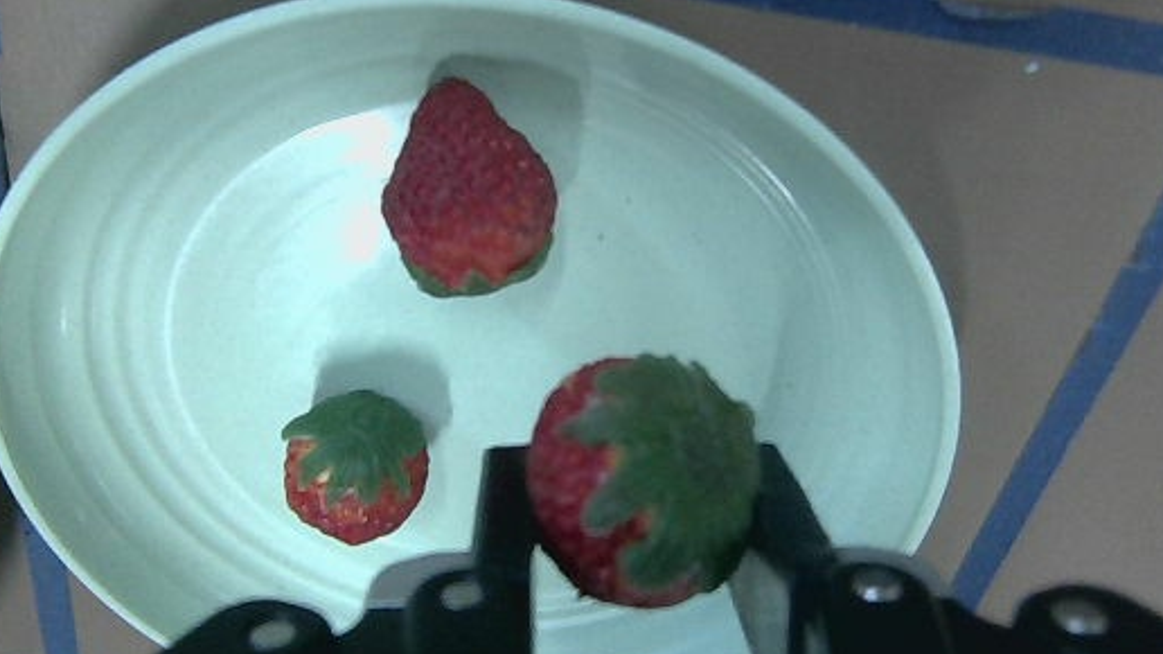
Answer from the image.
[request] Can the hand, opened 70 mm, get around the small red strawberry located at [469, 195]?
1) Yes 2) No
[reply] 1
[request] The small red strawberry located at [469, 195] to the plate located at [190, 274], how far?
1) 71 mm 2) 130 mm 3) 239 mm
[reply] 1
[request] Distance of the small red strawberry located at [469, 195] from the lens?
1) 179 mm 2) 66 mm 3) 109 mm
[reply] 1
[request] i need the depth for the plate
1) 215 mm 2) 431 mm 3) 107 mm
[reply] 1
